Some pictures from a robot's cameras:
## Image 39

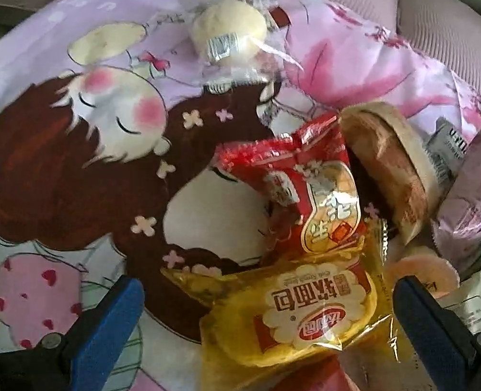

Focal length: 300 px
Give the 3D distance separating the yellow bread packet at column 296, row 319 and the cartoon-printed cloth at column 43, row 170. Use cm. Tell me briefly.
Roughly 16.4 cm.
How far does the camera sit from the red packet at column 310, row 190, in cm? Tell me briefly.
Around 12.7 cm.
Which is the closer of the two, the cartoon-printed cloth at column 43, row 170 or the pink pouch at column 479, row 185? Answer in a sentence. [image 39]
It's the pink pouch.
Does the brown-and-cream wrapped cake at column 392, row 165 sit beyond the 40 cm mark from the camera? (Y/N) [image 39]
N
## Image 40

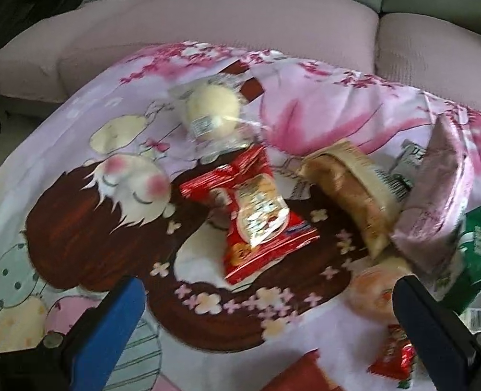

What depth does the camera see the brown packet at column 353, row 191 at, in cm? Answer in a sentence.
The camera is 20.0 cm from the brown packet at column 353, row 191.
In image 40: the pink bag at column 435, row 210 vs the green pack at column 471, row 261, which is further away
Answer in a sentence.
The pink bag is further.
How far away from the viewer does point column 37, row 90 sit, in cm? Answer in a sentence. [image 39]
That's 17.5 cm.
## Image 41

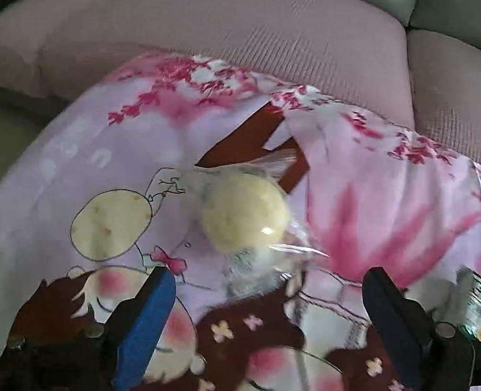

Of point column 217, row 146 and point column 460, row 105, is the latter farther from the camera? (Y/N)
Y
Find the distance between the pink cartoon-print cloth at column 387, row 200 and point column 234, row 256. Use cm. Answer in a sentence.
I'd say 15.3 cm.
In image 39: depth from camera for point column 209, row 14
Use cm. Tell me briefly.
Roughly 17.8 cm.
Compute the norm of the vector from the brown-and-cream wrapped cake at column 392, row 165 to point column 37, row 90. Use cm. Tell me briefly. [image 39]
Straight line: 25.5 cm.
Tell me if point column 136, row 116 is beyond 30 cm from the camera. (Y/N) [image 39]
N
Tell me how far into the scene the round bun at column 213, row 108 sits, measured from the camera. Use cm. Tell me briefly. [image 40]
Roughly 24.6 cm.
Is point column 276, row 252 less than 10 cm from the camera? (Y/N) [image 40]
N
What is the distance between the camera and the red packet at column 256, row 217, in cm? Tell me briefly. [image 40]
Roughly 18.7 cm.
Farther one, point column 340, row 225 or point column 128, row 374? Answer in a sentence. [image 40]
Point column 340, row 225 is more distant.
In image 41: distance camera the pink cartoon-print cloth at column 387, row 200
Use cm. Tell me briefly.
Maybe 23.8 cm.
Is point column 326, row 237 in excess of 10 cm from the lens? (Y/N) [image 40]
Y
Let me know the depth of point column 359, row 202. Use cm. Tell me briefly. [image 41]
Maybe 23.3 cm.
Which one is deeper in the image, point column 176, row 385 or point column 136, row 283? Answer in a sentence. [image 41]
Point column 136, row 283 is more distant.
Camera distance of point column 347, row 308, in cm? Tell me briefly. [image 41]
Around 18.7 cm.
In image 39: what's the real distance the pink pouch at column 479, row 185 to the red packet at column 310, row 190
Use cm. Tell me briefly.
About 11.0 cm.
